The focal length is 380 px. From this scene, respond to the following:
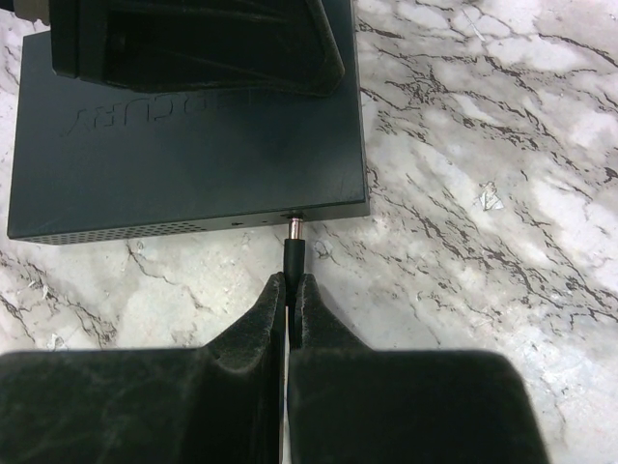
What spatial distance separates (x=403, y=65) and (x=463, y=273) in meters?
0.092

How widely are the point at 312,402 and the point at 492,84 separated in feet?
0.530

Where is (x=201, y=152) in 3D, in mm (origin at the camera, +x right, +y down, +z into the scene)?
(-44, -33, 150)

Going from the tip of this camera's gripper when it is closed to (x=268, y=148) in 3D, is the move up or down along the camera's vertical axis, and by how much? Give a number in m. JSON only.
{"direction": "up", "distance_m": 0.052}

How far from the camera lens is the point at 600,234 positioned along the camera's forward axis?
137 mm

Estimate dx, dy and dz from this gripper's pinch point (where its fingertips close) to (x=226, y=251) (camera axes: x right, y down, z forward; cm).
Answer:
(-3.2, -1.2, 1.9)

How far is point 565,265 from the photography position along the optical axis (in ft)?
0.451

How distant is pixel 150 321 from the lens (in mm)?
172

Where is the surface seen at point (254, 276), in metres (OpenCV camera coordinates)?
(-0.025, 0.018, 0.164)

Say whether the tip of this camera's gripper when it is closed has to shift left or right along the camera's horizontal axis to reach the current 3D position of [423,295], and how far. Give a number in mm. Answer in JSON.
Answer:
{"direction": "right", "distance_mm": 49}

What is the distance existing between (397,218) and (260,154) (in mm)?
60

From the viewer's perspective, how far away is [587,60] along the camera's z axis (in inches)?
5.76

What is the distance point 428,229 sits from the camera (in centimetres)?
15.0

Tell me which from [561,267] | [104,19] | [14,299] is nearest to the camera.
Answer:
[104,19]

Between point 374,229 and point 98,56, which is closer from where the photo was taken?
point 98,56

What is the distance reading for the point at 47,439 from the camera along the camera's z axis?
0.029m

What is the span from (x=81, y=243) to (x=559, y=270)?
211 millimetres

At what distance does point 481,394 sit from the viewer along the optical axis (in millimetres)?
30

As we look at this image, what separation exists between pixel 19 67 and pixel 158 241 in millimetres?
143

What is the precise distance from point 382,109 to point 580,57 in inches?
3.09

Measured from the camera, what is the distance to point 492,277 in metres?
0.143

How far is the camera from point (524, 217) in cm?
14.3

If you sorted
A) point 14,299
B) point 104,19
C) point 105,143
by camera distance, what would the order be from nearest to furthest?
point 104,19, point 105,143, point 14,299

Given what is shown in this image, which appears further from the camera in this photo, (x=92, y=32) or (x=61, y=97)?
(x=61, y=97)

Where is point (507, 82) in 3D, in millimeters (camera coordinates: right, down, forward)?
(79, -62, 152)

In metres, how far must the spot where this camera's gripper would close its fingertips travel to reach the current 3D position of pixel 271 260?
0.020

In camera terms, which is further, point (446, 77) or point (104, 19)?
point (446, 77)
